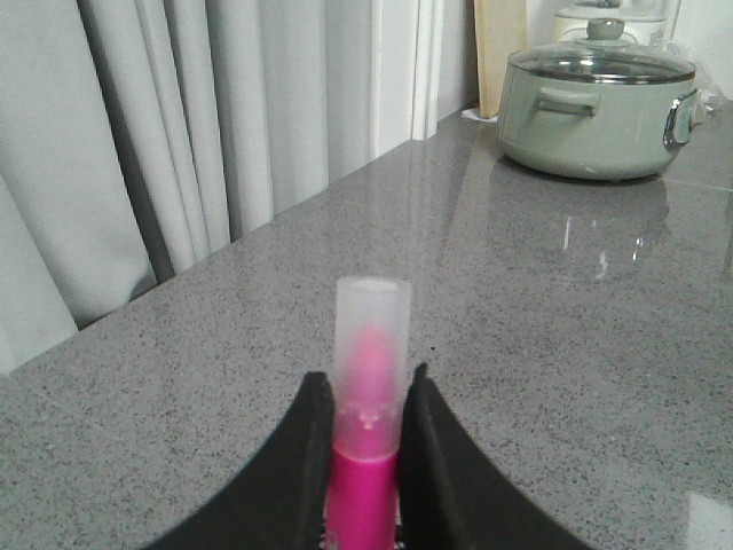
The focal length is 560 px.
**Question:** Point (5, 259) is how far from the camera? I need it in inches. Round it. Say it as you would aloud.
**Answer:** fifteen inches

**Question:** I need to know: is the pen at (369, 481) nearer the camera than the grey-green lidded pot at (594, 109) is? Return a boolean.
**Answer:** true

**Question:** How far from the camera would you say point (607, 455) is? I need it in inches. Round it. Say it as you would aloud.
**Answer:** fourteen inches

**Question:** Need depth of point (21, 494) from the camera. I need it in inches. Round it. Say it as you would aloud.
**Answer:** thirteen inches

